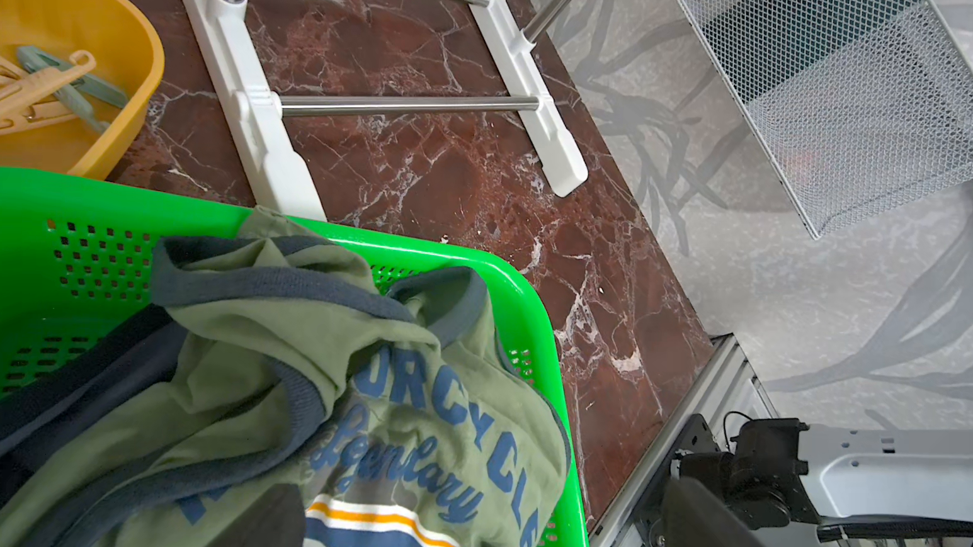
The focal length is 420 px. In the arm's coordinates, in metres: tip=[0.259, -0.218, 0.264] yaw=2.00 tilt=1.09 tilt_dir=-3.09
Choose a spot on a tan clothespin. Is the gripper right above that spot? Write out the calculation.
Tan clothespin: at (9, 110)
Spot straight below the gripper: (332, 508)
Gap right in the picture ≈ -0.190 m
Gap up in the picture ≈ 0.198 m
Picture right, in the arm's axes = (cos(yaw), sin(yaw)) = (cos(2.00), sin(2.00)) = (-0.416, 0.909)
Picture up, in the arm's axes = (-sin(yaw), cos(yaw)) = (-0.909, -0.416)
Move = gap right × picture right + gap up × picture up = -0.190 × (-0.416, 0.909) + 0.198 × (-0.909, -0.416) = (-0.101, -0.255) m
Goal = tip + move = (0.259, -0.218) + (-0.101, -0.255) = (0.158, -0.473) m
Length of the move = √((-0.101)² + (-0.255)²) = 0.274 m
Lined up (within 0.02 m)? 0.274 ≥ 0.02, so no
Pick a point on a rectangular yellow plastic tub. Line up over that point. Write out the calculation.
Rectangular yellow plastic tub: at (42, 5)
Spot straight below the gripper: (332, 508)
Gap right in the picture ≈ -0.201 m
Gap up in the picture ≈ 0.271 m
Picture right, in the arm's axes = (cos(yaw), sin(yaw)) = (cos(2.00), sin(2.00)) = (-0.416, 0.909)
Picture up, in the arm's axes = (-sin(yaw), cos(yaw)) = (-0.909, -0.416)
Move = gap right × picture right + gap up × picture up = -0.201 × (-0.416, 0.909) + 0.271 × (-0.909, -0.416) = (-0.163, -0.295) m
Goal = tip + move = (0.259, -0.218) + (-0.163, -0.295) = (0.096, -0.513) m
Length of the move = √((-0.163)² + (-0.295)²) = 0.337 m
Already lined up (within 0.02 m)? 0.337 ≥ 0.02, so no
